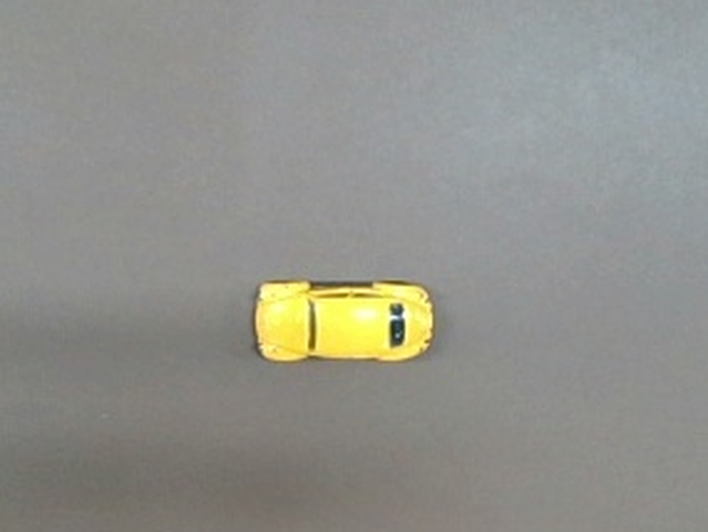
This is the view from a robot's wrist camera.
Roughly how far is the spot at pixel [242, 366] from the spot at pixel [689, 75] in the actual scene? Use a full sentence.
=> The direct distance between the spot at pixel [242, 366] and the spot at pixel [689, 75] works out to 31.8 centimetres.
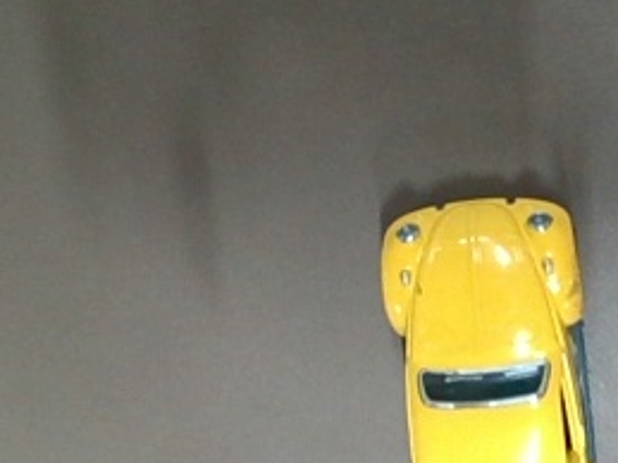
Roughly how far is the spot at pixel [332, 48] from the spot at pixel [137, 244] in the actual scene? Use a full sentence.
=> The direct distance between the spot at pixel [332, 48] and the spot at pixel [137, 244] works out to 7.0 centimetres.
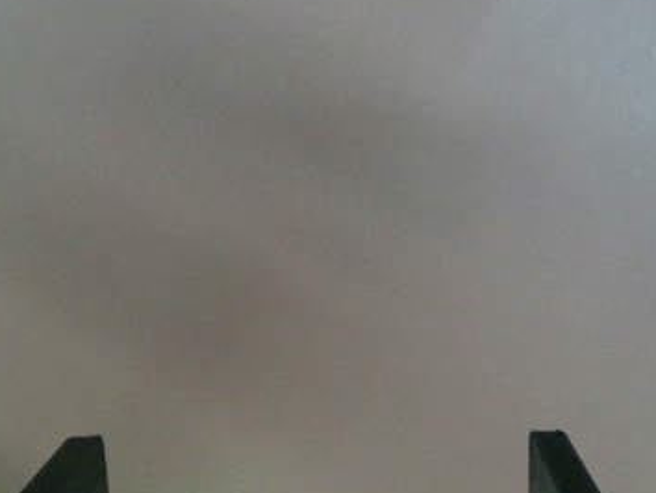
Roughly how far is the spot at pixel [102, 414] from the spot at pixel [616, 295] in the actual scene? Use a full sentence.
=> The direct distance between the spot at pixel [102, 414] and the spot at pixel [616, 295] works out to 50.4 centimetres.
